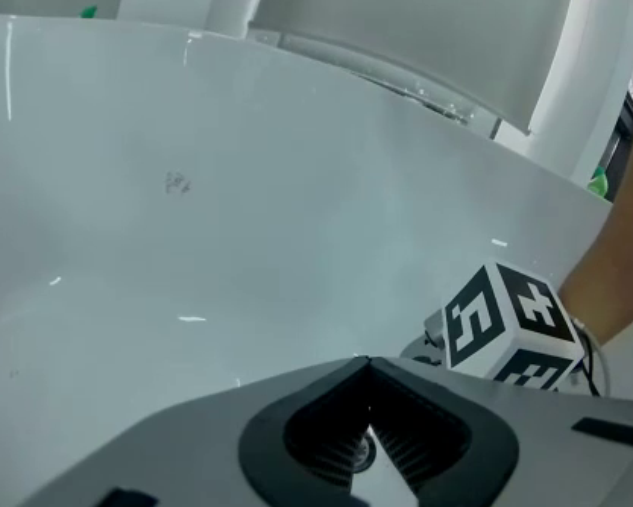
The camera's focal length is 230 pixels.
Is the spot at pixel (234, 66) farther from the camera than the spot at pixel (345, 59)?
A) Yes
B) No
-> B) No
What is the distance between the camera and the spot at pixel (365, 371)?
A) 166 mm
B) 92 mm
-> B) 92 mm
I want to know how far the spot at pixel (352, 187) is from the camera.
A) 1359 mm
B) 809 mm
C) 482 mm
D) 287 mm
-> D) 287 mm
Say the depth of the spot at pixel (419, 78).
A) 401 mm
B) 213 mm
-> A) 401 mm
Depth to the spot at pixel (295, 342), please.
A) 382 mm
B) 647 mm
-> A) 382 mm
How far into the scene is the spot at pixel (484, 167), counting from the camera?
A) 247 mm
B) 387 mm
-> A) 247 mm
